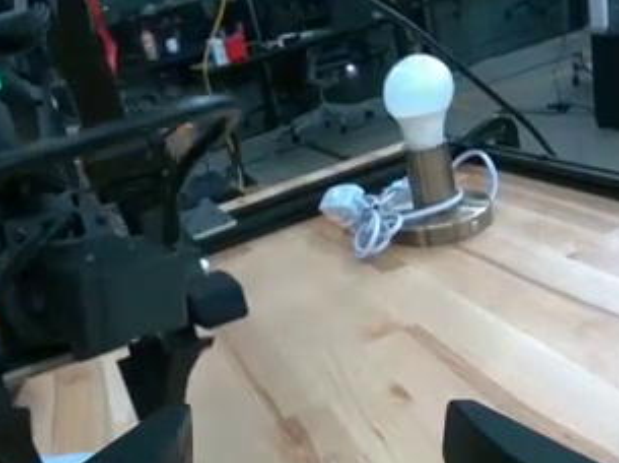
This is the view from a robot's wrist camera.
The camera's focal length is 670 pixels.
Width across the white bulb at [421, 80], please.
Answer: Roughly 5.8 cm.
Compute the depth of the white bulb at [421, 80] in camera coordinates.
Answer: Roughly 57.5 cm.
